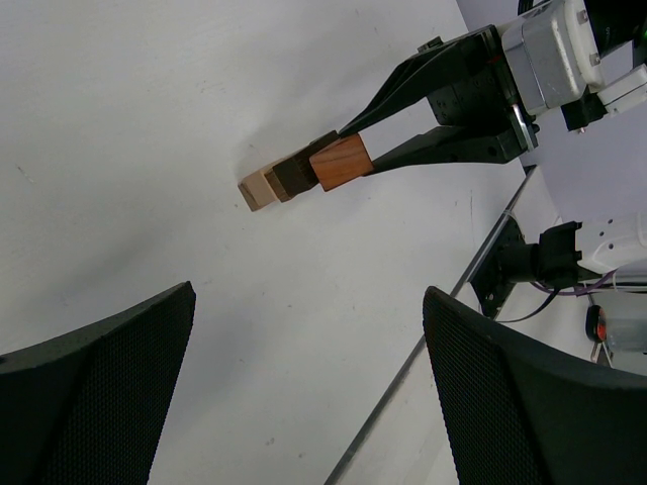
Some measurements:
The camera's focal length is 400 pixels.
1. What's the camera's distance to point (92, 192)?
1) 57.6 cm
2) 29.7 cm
2
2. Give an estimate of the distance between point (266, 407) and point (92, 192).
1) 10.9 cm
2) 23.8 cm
2
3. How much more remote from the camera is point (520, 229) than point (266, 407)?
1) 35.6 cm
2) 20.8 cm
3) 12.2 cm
1
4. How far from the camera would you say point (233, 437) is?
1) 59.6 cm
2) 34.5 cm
2
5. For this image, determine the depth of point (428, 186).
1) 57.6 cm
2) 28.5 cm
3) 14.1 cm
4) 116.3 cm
1
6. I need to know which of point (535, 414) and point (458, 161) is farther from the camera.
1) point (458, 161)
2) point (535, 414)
1
